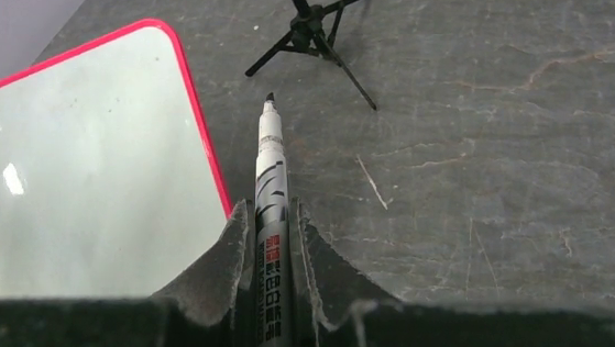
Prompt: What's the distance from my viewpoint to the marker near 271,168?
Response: The marker near 271,168 sits about 15.3 centimetres away.

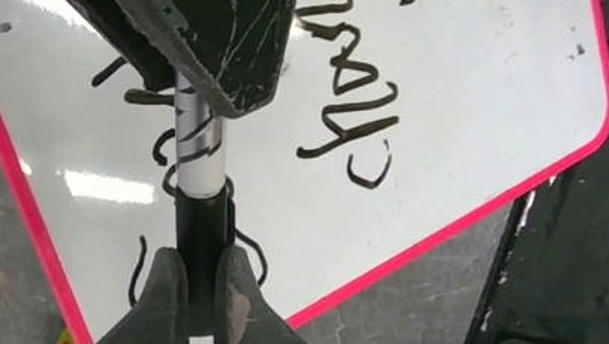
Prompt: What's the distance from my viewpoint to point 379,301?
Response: Point 379,301 sits about 44.0 centimetres away.

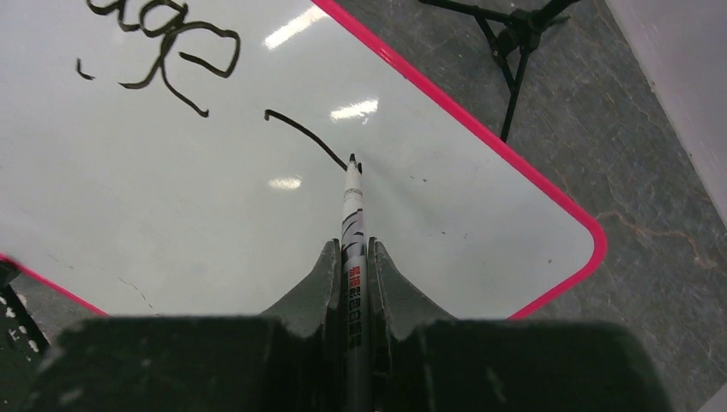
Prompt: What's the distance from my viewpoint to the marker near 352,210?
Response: The marker near 352,210 sits about 15.0 centimetres away.

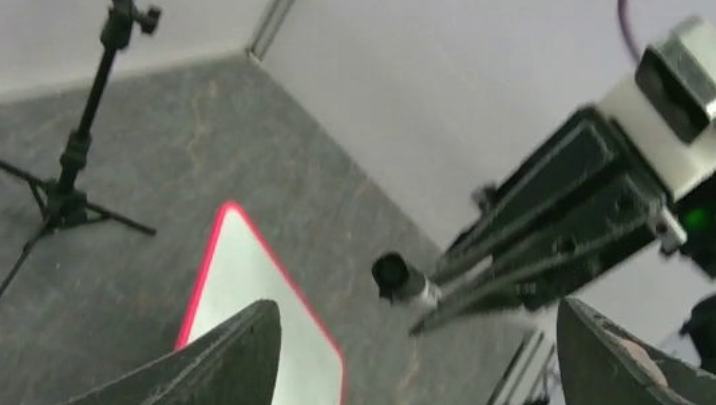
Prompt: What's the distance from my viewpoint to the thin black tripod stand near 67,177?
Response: The thin black tripod stand near 67,177 sits about 59.9 centimetres away.

